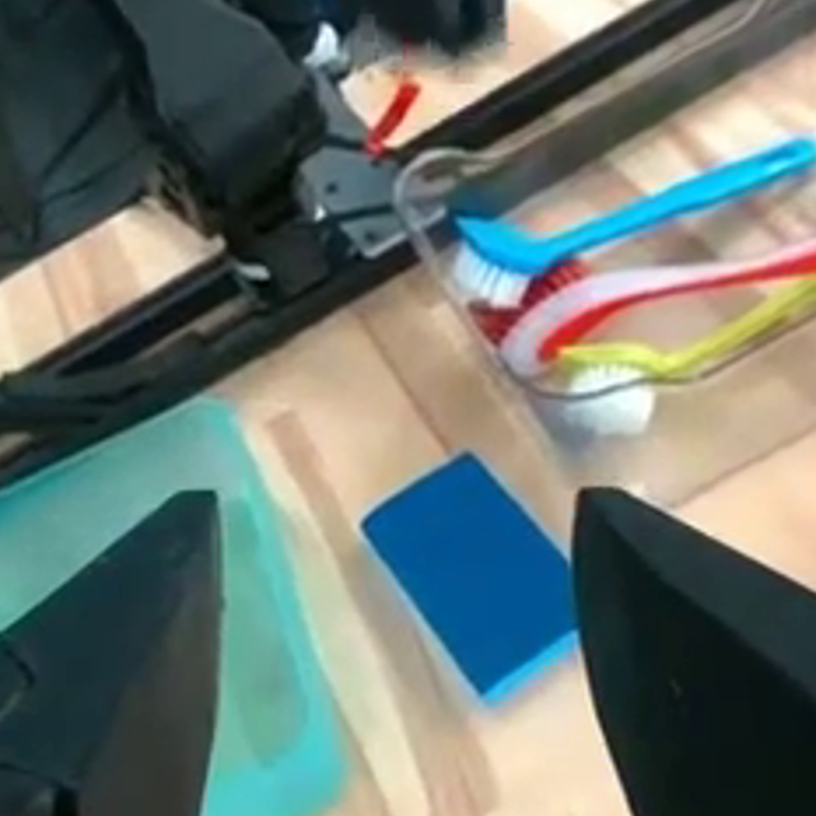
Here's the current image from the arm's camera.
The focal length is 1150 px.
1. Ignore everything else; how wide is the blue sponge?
about 60mm
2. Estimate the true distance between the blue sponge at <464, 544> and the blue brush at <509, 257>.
about 135mm
